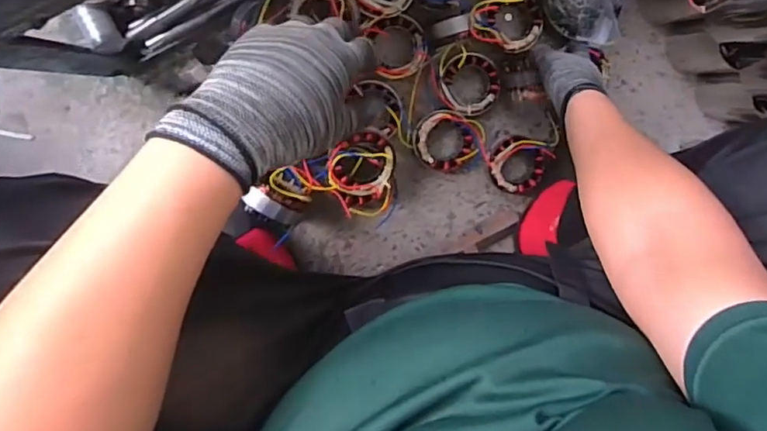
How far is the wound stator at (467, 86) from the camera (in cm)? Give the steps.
Edge pixels: (467, 49), (467, 116)
Actual size ≈ 9.8 cm
Size in the image = 116 - 49 = 67 px
Focal length ≈ 560 px
Depth = focal length × actual size / size in the image = 560 × 9.8 / 67 = 81.9 cm
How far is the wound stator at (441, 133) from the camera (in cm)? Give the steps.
Edge pixels: (414, 138), (485, 138)
Actual size ≈ 10.3 cm
Size in the image = 485 - 414 = 71 px
Depth = focal length × actual size / size in the image = 560 × 10.3 / 71 = 81.2 cm
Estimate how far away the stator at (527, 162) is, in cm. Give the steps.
Edge pixels: (489, 158), (553, 158)
Actual size ≈ 9.5 cm
Size in the image = 553 - 489 = 64 px
Depth = focal length × actual size / size in the image = 560 × 9.5 / 64 = 83.1 cm
